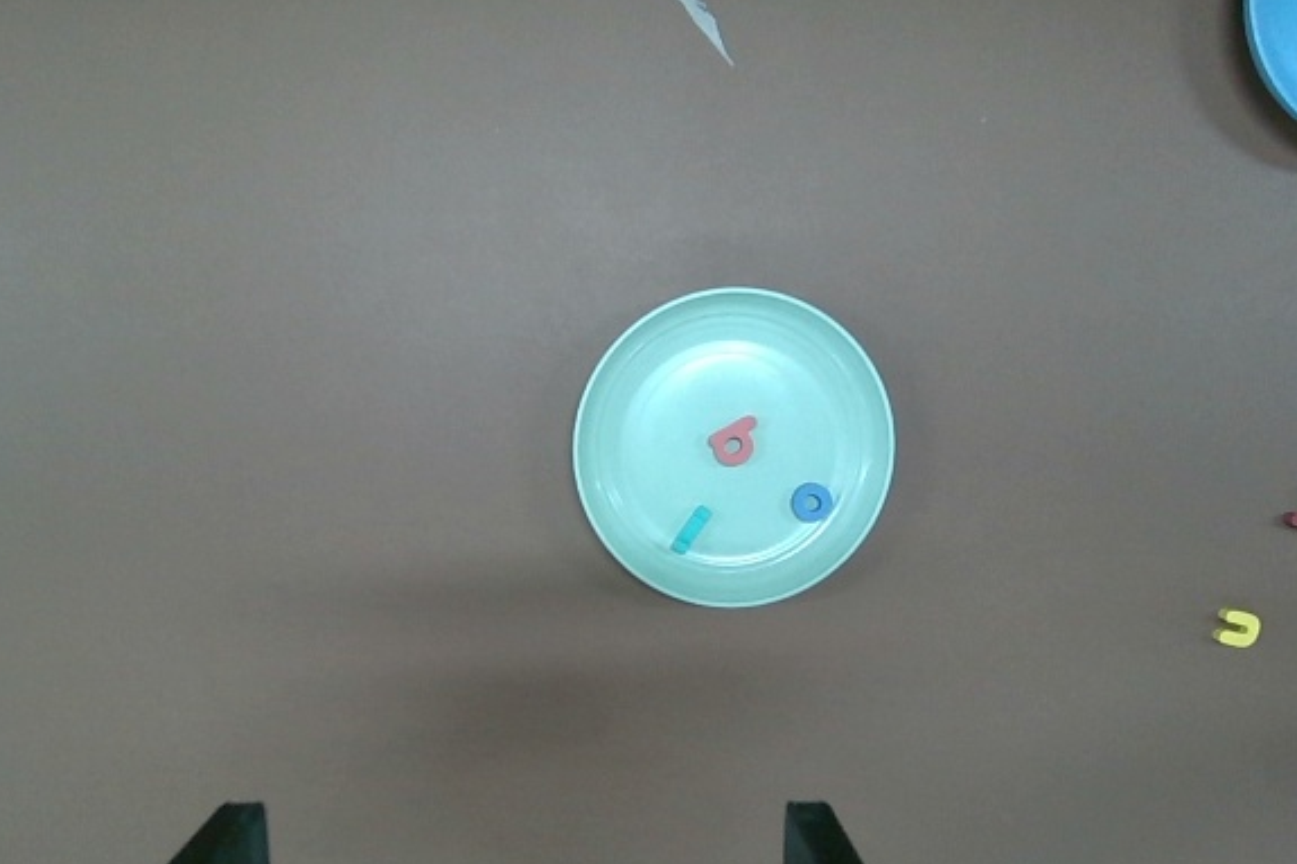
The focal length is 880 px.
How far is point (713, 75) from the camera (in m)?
0.53
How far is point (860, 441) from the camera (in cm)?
54.8
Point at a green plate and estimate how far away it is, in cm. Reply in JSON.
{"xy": [740, 519], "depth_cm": 56.3}
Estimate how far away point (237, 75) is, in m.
0.54
